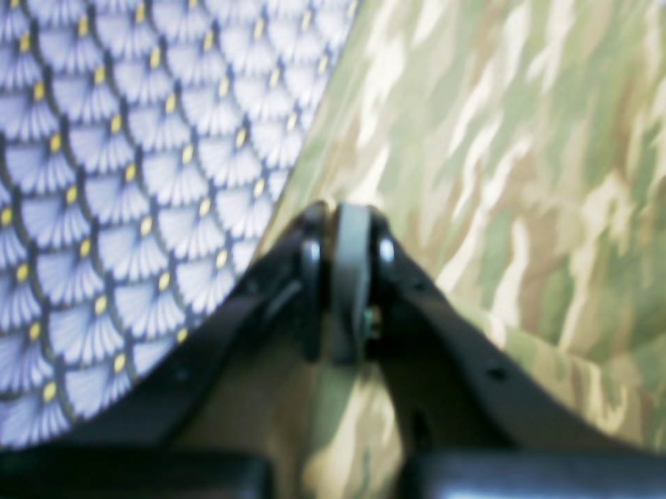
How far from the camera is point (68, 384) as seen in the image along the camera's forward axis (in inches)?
6.62

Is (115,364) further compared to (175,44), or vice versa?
(175,44)

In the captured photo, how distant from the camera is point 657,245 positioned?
0.701ft

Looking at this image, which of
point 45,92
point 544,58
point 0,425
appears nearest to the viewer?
point 0,425

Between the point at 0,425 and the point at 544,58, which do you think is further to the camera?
the point at 544,58

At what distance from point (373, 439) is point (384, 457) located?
0.010 metres

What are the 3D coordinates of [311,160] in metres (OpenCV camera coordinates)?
(-0.011, -0.047, 0.201)

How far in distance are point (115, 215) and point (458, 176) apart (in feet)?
0.586

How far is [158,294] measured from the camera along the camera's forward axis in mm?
181

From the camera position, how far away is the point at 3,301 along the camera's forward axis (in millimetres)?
171

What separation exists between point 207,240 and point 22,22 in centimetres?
15.4

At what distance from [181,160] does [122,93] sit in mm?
48

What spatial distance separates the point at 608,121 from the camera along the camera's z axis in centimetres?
22.7

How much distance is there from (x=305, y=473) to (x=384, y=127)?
0.178 meters

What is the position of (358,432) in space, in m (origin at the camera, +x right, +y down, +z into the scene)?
(0.012, 0.083, 0.169)

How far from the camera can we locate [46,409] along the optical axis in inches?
6.50

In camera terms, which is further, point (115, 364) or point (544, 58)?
point (544, 58)

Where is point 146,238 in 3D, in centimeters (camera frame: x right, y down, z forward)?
(-9.1, -0.6, 18.4)

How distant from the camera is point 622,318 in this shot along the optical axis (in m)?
0.203

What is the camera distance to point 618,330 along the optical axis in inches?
7.92

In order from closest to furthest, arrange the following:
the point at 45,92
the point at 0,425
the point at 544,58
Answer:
the point at 0,425
the point at 45,92
the point at 544,58

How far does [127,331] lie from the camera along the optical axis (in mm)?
176
